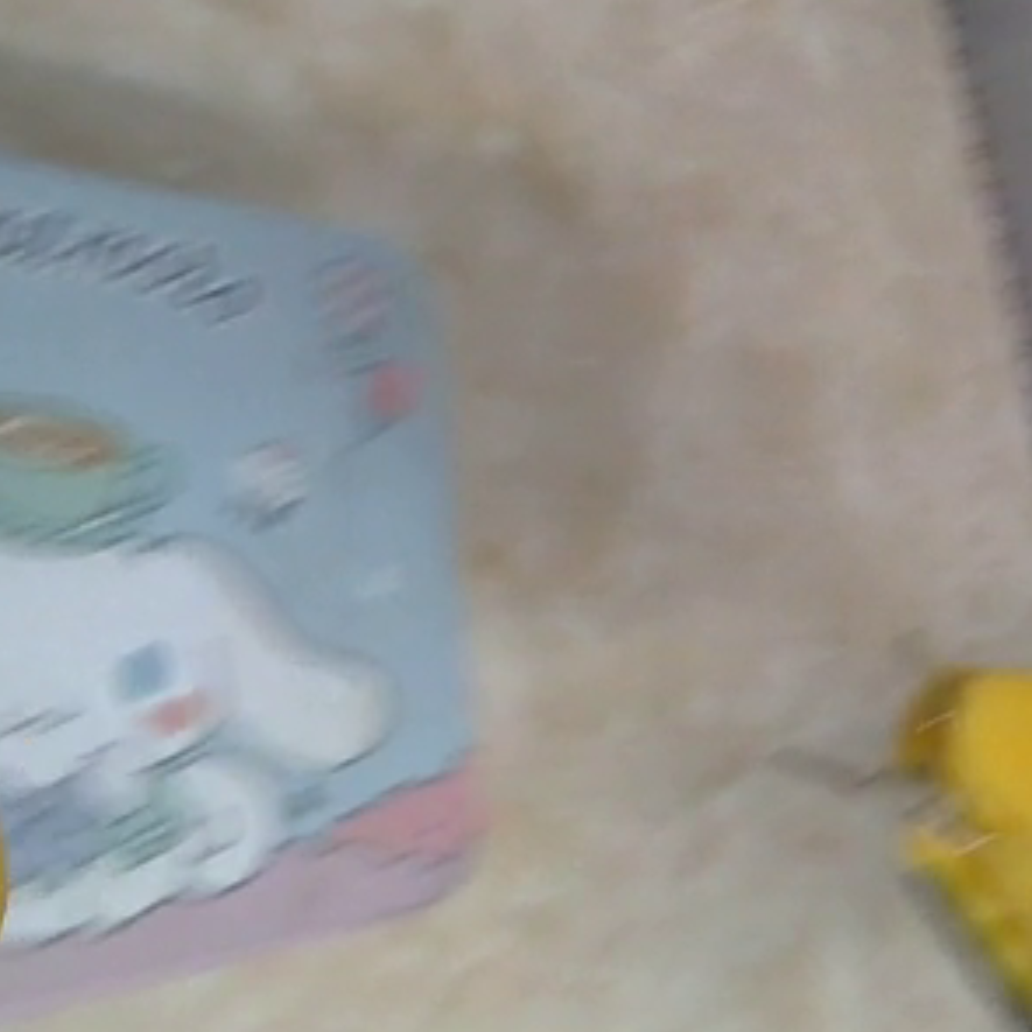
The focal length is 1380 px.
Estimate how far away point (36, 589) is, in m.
0.21
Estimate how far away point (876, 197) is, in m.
0.62
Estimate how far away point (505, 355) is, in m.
0.41
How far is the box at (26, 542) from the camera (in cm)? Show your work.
True size ≈ 12.6 cm
Opposite edges: (26, 162), (26, 1002)
Apparent size = 1002 − 162 = 840 px
Distance = focal length × true size ÷ apparent size = 1380 × 12.6 ÷ 840 = 20.7 cm
